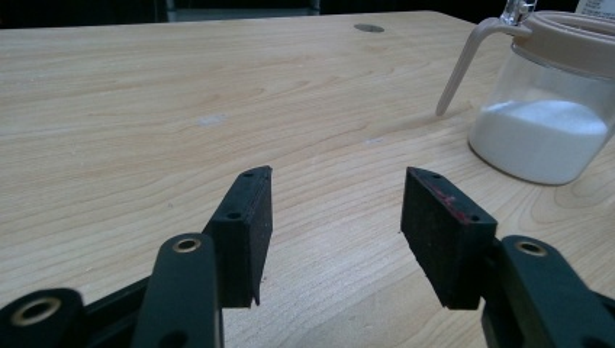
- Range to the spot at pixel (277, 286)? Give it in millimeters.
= 140
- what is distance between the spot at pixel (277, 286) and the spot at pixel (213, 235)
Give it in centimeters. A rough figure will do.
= 8
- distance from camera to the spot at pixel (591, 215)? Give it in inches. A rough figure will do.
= 8
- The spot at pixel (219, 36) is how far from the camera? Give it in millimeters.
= 400
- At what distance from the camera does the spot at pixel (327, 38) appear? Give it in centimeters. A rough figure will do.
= 44
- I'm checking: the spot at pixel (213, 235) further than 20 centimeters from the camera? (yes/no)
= No.
